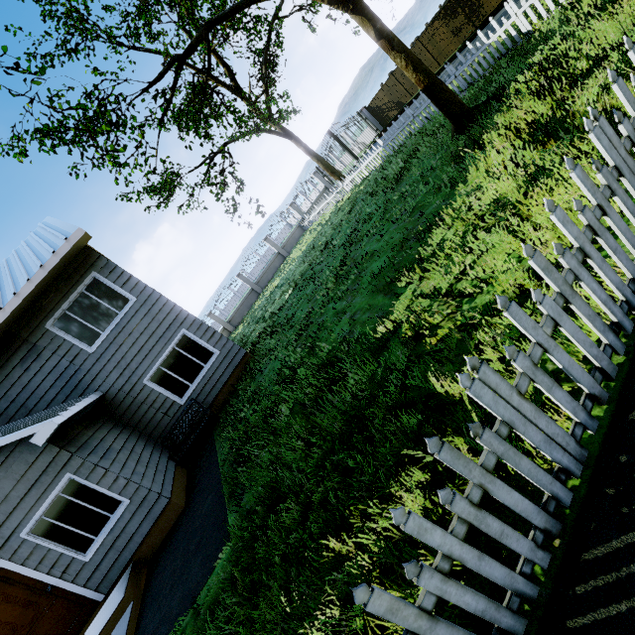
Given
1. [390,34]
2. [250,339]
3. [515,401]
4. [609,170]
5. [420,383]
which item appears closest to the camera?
[515,401]

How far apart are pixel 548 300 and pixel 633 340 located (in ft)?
2.79

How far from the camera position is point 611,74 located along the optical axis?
7.39 ft

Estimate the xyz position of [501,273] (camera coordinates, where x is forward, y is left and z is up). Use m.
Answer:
(3.31, -1.92, 0.46)

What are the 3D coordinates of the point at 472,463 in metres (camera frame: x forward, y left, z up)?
(1.66, -0.81, -0.76)

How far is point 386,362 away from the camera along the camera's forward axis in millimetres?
4289

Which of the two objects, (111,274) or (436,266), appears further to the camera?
(111,274)

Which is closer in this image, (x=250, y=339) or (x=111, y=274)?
(x=111, y=274)

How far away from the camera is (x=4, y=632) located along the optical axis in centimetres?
619

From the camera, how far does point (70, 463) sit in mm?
6605

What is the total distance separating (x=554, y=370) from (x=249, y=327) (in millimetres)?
15675

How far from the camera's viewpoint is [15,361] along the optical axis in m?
8.69

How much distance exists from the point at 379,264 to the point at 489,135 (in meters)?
3.04

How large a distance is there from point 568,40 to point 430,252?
4351 mm

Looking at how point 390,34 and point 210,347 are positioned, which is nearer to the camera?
point 390,34

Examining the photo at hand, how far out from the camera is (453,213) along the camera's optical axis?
5.34 m

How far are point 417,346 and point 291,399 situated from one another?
2955 millimetres

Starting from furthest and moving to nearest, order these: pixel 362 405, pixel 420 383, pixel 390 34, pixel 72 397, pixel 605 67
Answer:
pixel 72 397 → pixel 390 34 → pixel 605 67 → pixel 362 405 → pixel 420 383

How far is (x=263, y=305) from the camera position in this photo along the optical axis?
17469mm

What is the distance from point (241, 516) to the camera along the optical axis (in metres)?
4.69

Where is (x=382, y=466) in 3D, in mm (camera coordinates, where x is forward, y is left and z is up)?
(3203, -656, -1506)

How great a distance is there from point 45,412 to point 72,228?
199 inches

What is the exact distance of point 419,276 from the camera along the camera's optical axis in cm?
498
